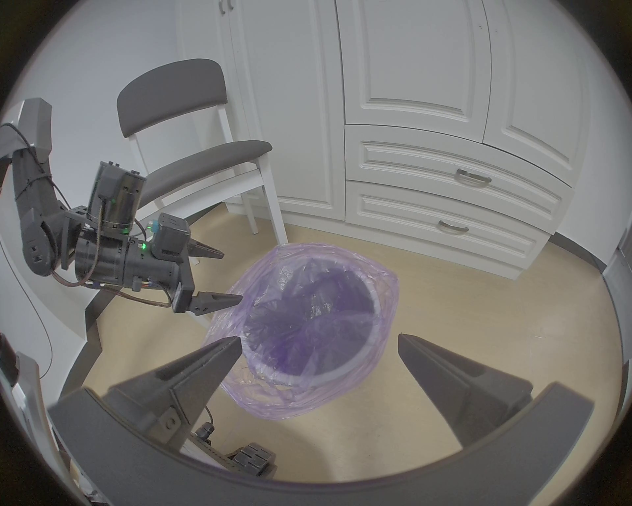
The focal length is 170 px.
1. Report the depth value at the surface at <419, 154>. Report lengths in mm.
About 400 millimeters.
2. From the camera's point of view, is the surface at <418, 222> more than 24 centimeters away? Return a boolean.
True
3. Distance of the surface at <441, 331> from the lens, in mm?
About 409 millimeters.
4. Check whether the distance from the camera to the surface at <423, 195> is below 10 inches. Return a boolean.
False
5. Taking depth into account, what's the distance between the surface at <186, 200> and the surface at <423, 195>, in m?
About 0.64 meters.
